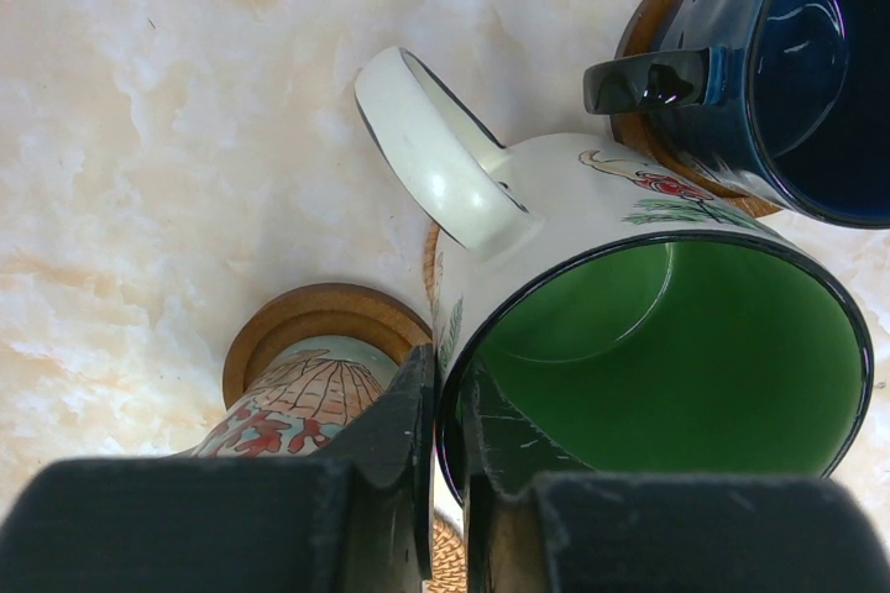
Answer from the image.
If a loop walks image rows from top to bottom, which of the green-lined mug @ 659,330 or the dark blue mug @ 797,93 does it hit last? The green-lined mug
If the image were rotated 180 degrees in its own plane, which side of the green-lined mug @ 659,330 would the dark blue mug @ 797,93 be on, left or right? Left
If the dark blue mug @ 797,93 and the green-lined mug @ 659,330 exchange spots in this image, where does the dark blue mug @ 797,93 sit relative to the green-lined mug @ 659,330, left or right? Left
Once the picture is rotated 180 degrees, which would have the smaller top-origin y pixel value, the green-lined mug @ 659,330 or the dark blue mug @ 797,93? The green-lined mug
